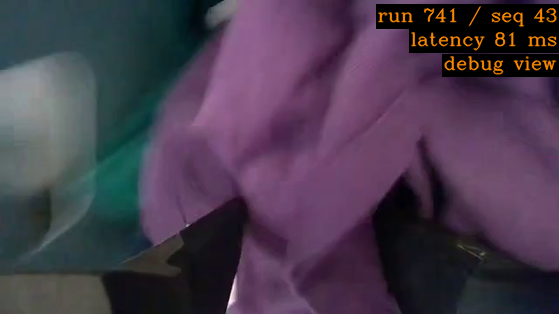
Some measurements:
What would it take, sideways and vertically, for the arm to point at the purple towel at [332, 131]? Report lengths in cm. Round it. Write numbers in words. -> right: zero centimetres, then up: four centimetres
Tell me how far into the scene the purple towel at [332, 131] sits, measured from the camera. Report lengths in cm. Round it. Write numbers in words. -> eight centimetres
